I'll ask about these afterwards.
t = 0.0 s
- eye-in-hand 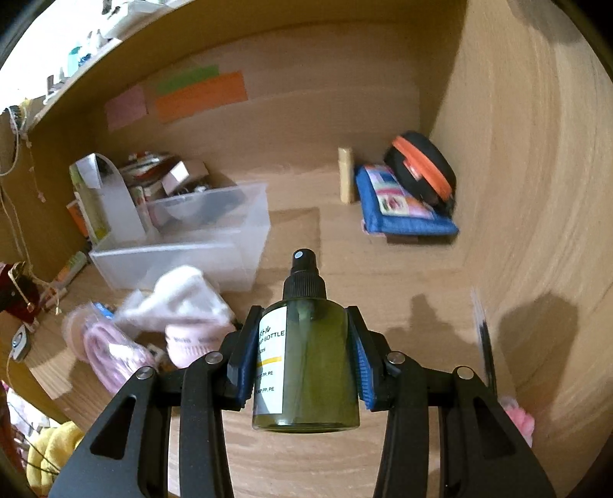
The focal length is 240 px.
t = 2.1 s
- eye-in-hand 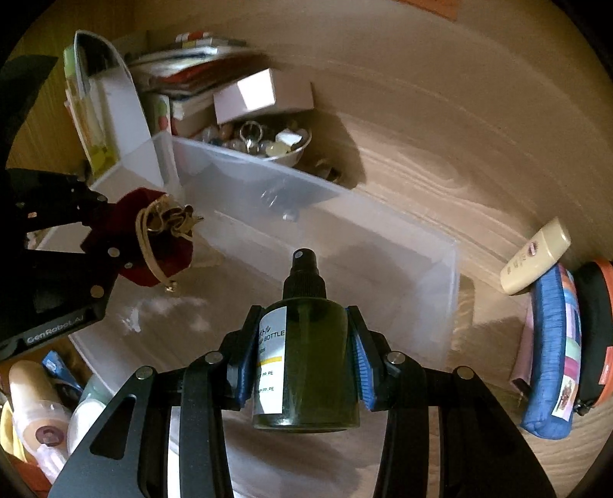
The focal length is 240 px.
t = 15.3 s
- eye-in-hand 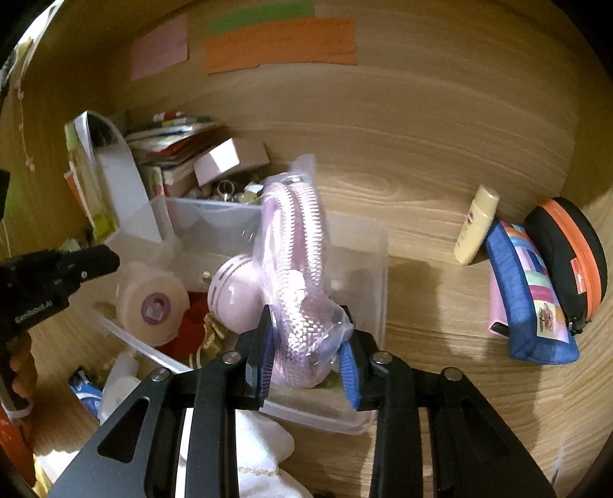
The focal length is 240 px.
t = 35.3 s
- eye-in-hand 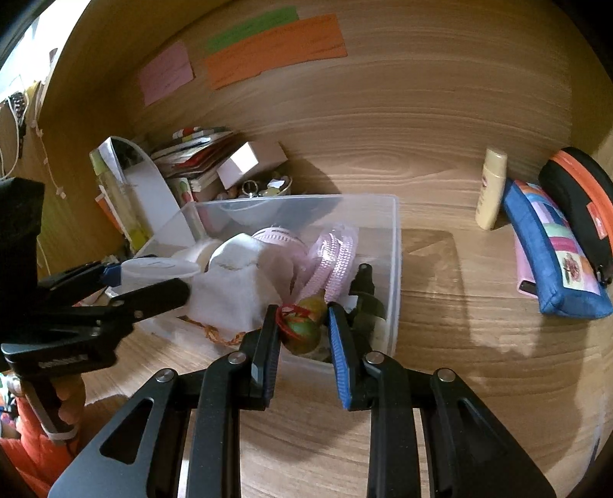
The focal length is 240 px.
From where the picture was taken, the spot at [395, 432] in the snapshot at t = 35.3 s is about 4 cm away.
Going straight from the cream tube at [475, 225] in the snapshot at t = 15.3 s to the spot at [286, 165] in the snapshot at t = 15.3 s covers 25 cm.
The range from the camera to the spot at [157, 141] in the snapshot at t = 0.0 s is 42 cm.
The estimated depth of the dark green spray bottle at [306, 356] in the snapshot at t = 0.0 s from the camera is 8 cm.
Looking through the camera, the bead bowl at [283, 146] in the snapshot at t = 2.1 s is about 20 cm away.
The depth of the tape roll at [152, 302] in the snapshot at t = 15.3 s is 16 cm.
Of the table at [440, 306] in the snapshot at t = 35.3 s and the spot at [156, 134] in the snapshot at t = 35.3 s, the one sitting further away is the spot at [156, 134] in the snapshot at t = 35.3 s.
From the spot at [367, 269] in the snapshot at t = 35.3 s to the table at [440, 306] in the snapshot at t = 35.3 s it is 8 cm.
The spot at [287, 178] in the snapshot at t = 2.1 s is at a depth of 15 cm.
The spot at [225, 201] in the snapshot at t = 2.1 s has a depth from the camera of 21 cm.
